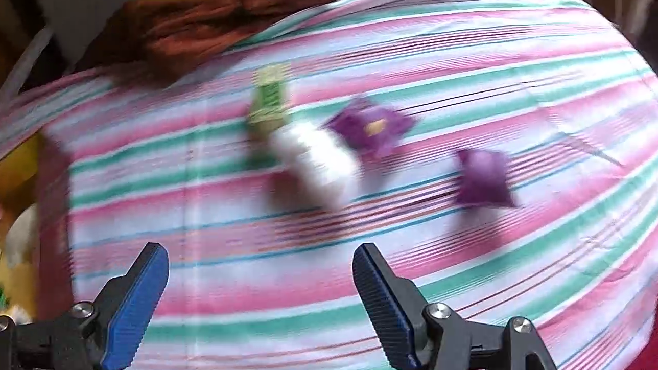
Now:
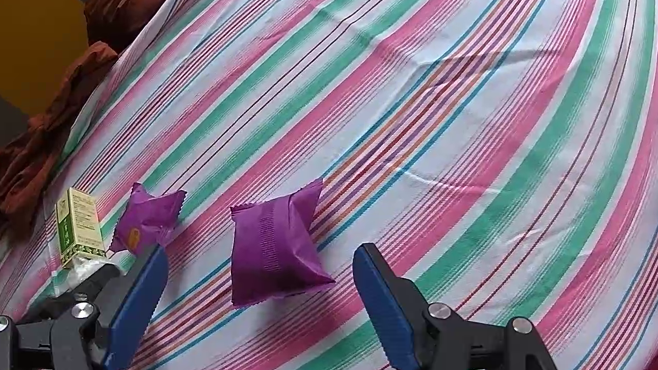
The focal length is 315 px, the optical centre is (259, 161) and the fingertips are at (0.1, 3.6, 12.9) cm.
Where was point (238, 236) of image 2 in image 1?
[474, 162]
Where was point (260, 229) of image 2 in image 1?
[492, 163]
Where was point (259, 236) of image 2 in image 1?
[492, 167]
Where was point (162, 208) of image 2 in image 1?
[394, 122]
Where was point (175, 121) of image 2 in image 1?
[397, 72]
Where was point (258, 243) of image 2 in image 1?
[492, 168]
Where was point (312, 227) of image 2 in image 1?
[505, 178]
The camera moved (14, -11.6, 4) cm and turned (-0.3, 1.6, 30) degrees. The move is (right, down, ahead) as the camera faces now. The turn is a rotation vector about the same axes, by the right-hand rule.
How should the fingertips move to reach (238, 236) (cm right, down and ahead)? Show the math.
In image 1: (474, 162)
Lens distortion: too large to triangulate
Estimated depth ≈ 15.2 cm
Right of the camera = (x - centre x) · depth / focal length = (238 - 259) · 15.2 / 315 = -1.0 cm
Down from the camera = (y - centre y) · depth / focal length = (236 - 161) · 15.2 / 315 = 3.6 cm
From the fingertips = (right, down, depth) - fingertips = (-1.0, 3.6, 15.2) - (0.1, 3.6, 12.9) = (-1.1, 0.0, 2.3) cm
Between the fingers? no
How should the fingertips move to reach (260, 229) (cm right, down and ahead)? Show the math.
In image 1: (492, 163)
Lens distortion: too large to triangulate
Estimated depth ≈ 14.6 cm
Right of the camera = (x - centre x) · depth / focal length = (260 - 259) · 14.6 / 315 = 0.0 cm
Down from the camera = (y - centre y) · depth / focal length = (229 - 161) · 14.6 / 315 = 3.2 cm
From the fingertips = (right, down, depth) - fingertips = (0.0, 3.2, 14.6) - (0.1, 3.6, 12.9) = (-0.1, -0.4, 1.7) cm
Between the fingers? no
